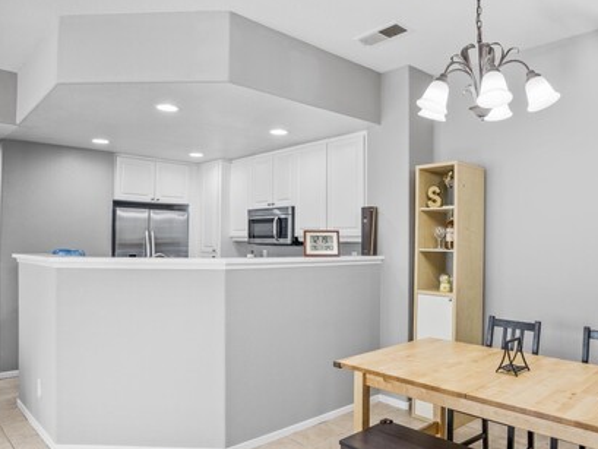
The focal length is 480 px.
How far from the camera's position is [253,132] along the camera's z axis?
4.50m

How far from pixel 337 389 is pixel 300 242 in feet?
5.58

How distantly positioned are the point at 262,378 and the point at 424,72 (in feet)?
9.20

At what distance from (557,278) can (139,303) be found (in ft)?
9.46

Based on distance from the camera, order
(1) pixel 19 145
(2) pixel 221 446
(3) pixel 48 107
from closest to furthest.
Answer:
(2) pixel 221 446, (3) pixel 48 107, (1) pixel 19 145

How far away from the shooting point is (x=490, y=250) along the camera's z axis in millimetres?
3707

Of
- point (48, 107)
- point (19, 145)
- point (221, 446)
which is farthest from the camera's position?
point (19, 145)

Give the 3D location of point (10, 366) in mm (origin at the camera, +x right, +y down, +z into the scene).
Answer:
(-2908, 1453, 5030)

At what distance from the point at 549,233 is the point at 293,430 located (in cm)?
235

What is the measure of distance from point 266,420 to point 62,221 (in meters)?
3.36

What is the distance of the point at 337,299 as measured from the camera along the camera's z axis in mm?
3718

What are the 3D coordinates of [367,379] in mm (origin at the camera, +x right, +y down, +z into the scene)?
(358, 801, 2412)

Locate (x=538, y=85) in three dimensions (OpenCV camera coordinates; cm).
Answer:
(104, -60, 204)

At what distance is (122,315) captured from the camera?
312 centimetres

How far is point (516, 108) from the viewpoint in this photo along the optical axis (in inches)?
142

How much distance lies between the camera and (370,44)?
11.8ft

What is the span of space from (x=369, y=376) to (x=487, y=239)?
1.88m

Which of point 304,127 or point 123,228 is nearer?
point 304,127

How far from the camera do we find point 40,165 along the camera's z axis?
205 inches

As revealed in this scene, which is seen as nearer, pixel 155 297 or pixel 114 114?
pixel 155 297

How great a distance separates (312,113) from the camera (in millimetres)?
3826

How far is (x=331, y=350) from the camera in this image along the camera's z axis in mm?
3682

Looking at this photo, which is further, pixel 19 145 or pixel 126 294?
pixel 19 145
